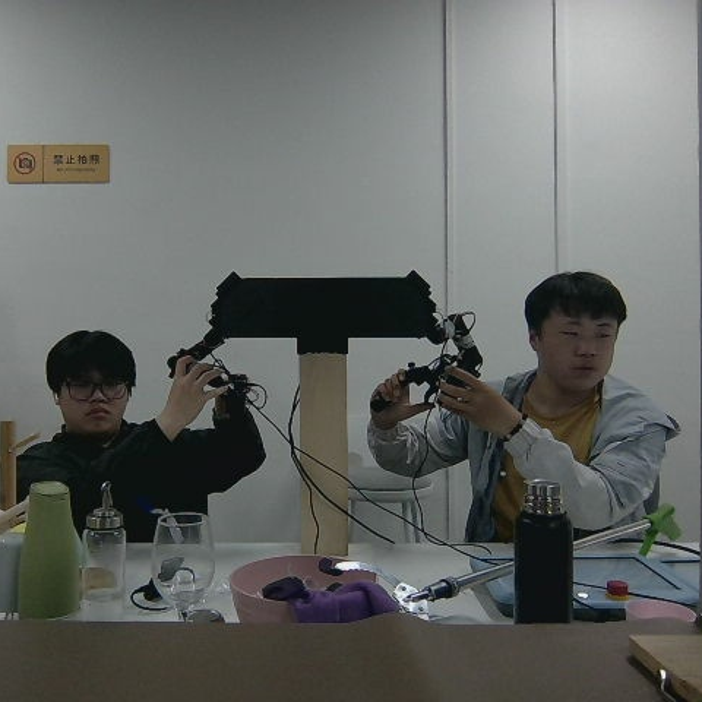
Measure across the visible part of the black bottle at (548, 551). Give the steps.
Physical span ≈ 6.8 cm
Endpoints: (515, 551), (572, 551)
Apparent span = 572 - 515 = 57 px
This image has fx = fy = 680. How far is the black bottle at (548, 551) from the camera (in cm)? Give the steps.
Depth = focal length × physical span / apparent span = 680 × 6.8 / 57 = 81.1 cm
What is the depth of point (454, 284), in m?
2.60
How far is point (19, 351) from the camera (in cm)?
261.5
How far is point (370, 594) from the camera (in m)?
0.82
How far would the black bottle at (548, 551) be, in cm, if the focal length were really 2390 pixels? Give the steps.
Depth = focal length × physical span / apparent span = 2390 × 6.8 / 57 = 285.1 cm
